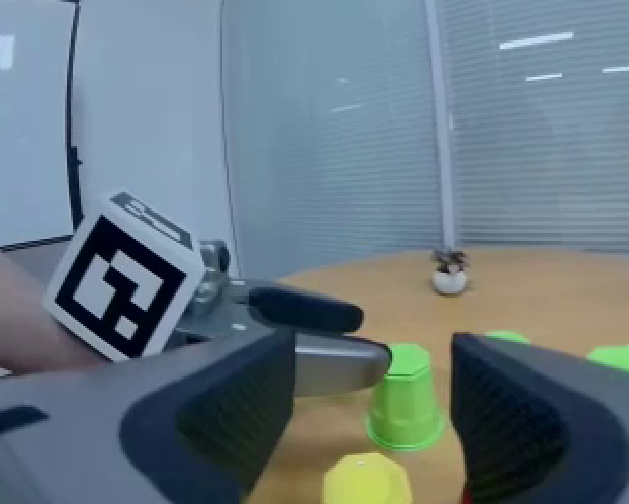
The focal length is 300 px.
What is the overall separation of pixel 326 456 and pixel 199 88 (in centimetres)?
165.3

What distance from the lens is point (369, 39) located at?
85.0cm

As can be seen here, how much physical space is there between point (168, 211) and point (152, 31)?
0.91m

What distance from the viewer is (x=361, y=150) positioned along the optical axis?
38.92 inches

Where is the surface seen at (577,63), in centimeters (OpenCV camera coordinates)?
(65.8, -45.1, 49.5)

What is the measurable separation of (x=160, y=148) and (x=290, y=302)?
4.664 ft

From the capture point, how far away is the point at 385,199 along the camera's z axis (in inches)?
38.52

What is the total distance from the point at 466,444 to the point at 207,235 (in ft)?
5.13

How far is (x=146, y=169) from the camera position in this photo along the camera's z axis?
1.33 metres

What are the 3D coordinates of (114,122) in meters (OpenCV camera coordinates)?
(-0.928, -0.530, 1.217)

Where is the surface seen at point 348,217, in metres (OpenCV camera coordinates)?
(0.122, -0.121, 1.093)

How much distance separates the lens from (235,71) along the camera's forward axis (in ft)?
4.32

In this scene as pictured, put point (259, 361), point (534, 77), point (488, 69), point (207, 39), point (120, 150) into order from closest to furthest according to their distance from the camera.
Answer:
point (259, 361) < point (534, 77) < point (488, 69) < point (120, 150) < point (207, 39)

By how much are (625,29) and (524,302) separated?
744 mm

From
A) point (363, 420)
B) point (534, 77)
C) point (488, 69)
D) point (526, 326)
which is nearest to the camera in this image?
point (363, 420)

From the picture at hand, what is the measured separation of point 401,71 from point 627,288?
2.740 ft

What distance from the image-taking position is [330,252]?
1.19 meters

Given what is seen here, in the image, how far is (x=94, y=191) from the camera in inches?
47.75

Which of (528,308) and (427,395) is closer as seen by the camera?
(427,395)

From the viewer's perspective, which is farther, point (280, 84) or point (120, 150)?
point (120, 150)

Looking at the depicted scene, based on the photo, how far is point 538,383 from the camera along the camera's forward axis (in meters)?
0.07

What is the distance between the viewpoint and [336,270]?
0.77m

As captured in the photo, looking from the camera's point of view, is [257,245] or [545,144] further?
[257,245]
